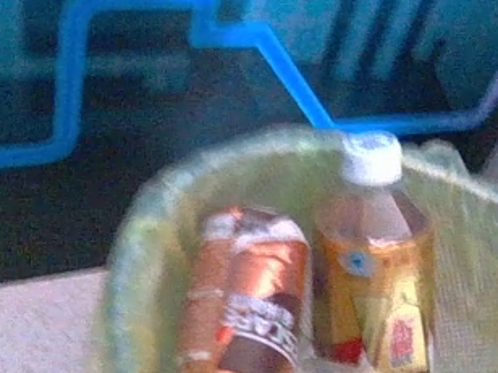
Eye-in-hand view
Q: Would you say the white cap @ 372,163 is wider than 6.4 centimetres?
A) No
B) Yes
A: A
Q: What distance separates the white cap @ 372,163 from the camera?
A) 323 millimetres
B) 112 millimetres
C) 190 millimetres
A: A
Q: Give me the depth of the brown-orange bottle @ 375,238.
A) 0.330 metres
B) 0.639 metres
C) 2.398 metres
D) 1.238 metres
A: A
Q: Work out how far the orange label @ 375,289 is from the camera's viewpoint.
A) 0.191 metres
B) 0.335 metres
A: B
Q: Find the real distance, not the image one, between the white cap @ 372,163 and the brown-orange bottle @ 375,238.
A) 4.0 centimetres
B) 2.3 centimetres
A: A
